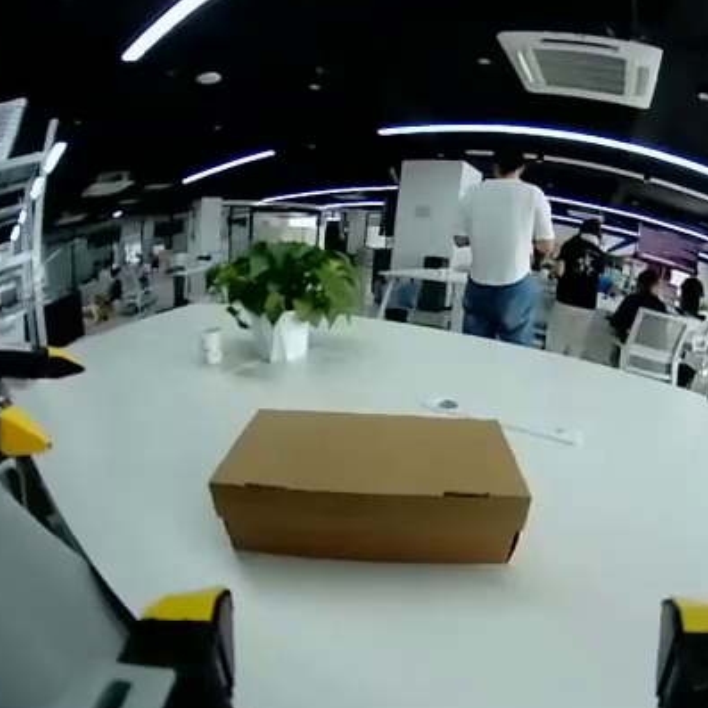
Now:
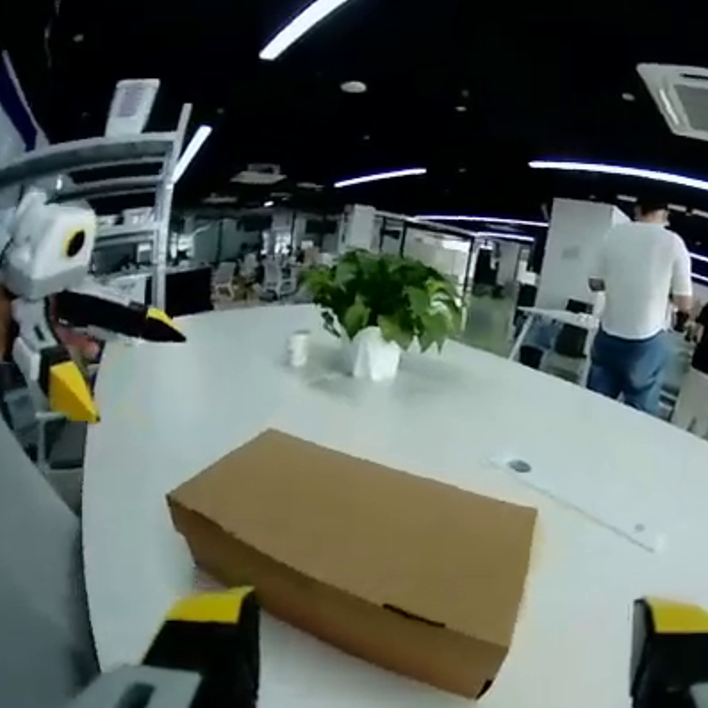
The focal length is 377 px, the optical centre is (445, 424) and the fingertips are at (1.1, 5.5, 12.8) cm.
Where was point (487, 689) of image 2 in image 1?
[514, 548]
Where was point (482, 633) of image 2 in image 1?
[513, 493]
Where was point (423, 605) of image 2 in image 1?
[462, 489]
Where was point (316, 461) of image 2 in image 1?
[316, 421]
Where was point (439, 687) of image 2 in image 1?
[471, 562]
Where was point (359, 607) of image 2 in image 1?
[417, 505]
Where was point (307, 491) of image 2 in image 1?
[327, 442]
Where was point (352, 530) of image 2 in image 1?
[380, 458]
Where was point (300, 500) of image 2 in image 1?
[327, 449]
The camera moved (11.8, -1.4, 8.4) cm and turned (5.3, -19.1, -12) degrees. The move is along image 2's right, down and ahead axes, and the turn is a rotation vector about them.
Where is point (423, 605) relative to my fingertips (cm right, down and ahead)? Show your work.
Match in image 1: (462, 489)
Lens distortion: large, but it mostly cancels out here
With the camera's turn undone = (462, 489) rotated by (-5.3, 19.1, 12) degrees = (576, 548)
Shift in x = 576 - 423 = 153 px
Pixels from centre = 576 - 445 = 131 px
Depth = (focal length · move right - pixels from centre · move ahead) / shift = (377 · 11.8 - 131 · 8.4) / 153 = (4448.6 - 1100.4) / 153 = 3348.2 / 153 = 21.9 cm
Right of the camera ≈ -1.4 cm
Down from the camera ≈ 11.4 cm
Offset = (right, down, depth) - fingertips = (-1.4, 11.4, 21.9) - (1.1, 5.5, 12.8) = (-2.5, 5.9, 9.1) cm
Would the fingertips close on that exact spot? no
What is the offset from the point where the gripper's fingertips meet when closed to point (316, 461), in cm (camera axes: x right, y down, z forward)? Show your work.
Match in image 1: (316, 421)
Lens distortion: small
With the camera's turn undone = (316, 421) rotated by (-5.3, 19.1, 12) degrees = (445, 443)
Shift in x = 445 - 316 = 129 px
Pixels from centre = 445 - 445 = 0 px
Depth = (focal length · move right - pixels from centre · move ahead) / shift = (377 · 11.8 - 0 · 8.4) / 129 = (4448.6 - 0) / 129 = 4448.6 / 129 = 34.5 cm
Right of the camera ≈ -12.3 cm
Down from the camera ≈ 3.5 cm
Offset = (right, down, depth) - fingertips = (-12.3, 3.5, 34.5) - (1.1, 5.5, 12.8) = (-13.4, -2.0, 21.7) cm
Would the fingertips close on that exact spot? no
